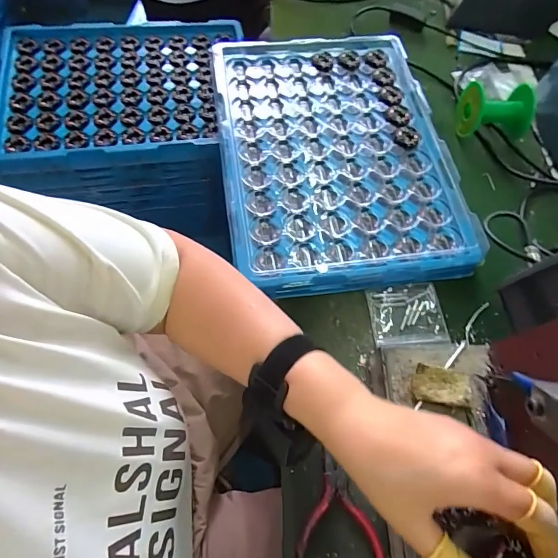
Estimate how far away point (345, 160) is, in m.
0.476
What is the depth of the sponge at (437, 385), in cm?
33.8
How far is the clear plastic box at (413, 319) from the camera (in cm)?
42.1
